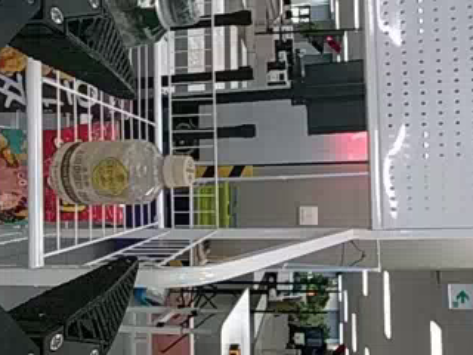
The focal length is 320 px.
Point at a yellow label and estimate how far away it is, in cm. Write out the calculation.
Location: (110, 179)
Endpoints: (110, 159), (110, 195)
Apparent size = 195 − 159 = 36 px
Physical size ≈ 3.4 cm
Depth = focal length × physical size / apparent size = 320 × 3.4 / 36 = 30.2 cm
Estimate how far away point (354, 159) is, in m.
2.161
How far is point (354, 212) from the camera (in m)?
2.098
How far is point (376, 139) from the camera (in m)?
0.493
